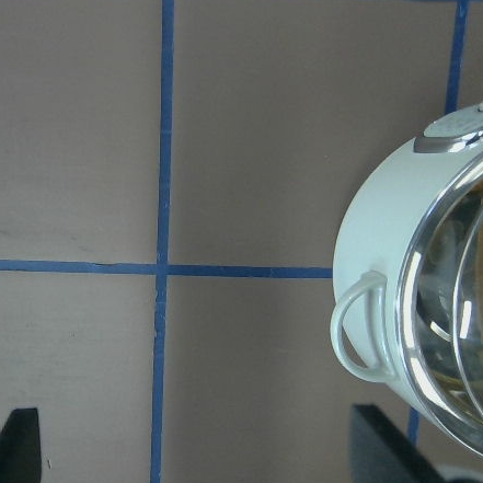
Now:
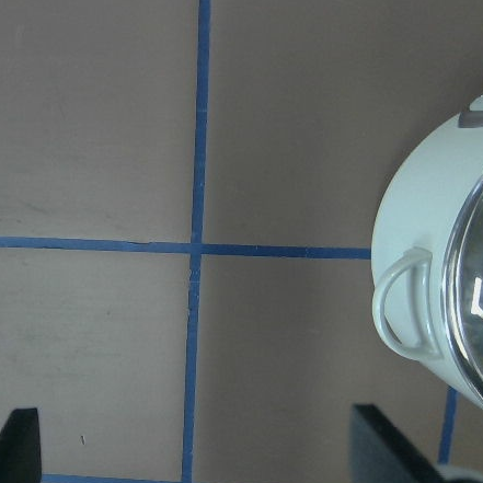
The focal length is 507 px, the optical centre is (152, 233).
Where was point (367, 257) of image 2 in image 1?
[330, 277]
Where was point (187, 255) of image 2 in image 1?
[153, 276]
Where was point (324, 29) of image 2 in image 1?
[285, 52]
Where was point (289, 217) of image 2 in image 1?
[253, 237]
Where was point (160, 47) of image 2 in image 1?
[123, 69]
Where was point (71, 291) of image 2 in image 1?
[35, 314]
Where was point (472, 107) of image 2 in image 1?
[426, 133]
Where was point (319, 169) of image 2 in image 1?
[281, 190]
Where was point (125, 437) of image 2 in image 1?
[92, 460]
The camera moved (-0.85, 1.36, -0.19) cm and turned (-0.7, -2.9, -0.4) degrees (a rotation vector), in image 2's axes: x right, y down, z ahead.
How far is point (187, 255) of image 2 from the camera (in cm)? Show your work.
Same point in image 1: (153, 276)
Lens distortion: small
With the camera's turn undone = (153, 276) rotated by (0.7, 2.9, 0.4) degrees = (178, 270)
Parallax in y = 270 - 255 = 15 px
Pixels from centre = 270 - 233 = 37 px
Depth = (focal length * move down - pixels from centre * move ahead) / parallax = (507 * 1.36 - 37 * (-0.19)) / 15 = (689.52 - (-7.03)) / 15 = 696.55 / 15 = 46.4 cm
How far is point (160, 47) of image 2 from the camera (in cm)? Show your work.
Same point in image 1: (123, 69)
Lens distortion: small
With the camera's turn undone = (123, 69) rotated by (0.7, 2.9, 0.4) degrees = (150, 62)
Parallax in y = 62 - 47 = 15 px
Pixels from centre = 62 - 233 = -171 px
Depth = (focal length * move down - pixels from centre * move ahead) / parallax = (507 * 1.36 - (-171) * (-0.19)) / 15 = (689.52 - 32.49) / 15 = 657.03 / 15 = 43.8 cm
